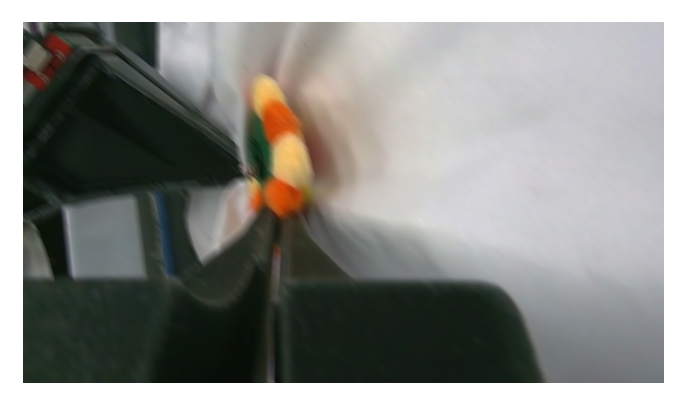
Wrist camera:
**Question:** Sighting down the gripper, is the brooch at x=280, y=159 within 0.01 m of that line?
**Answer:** no

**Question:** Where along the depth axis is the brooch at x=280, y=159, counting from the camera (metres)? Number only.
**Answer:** 0.134

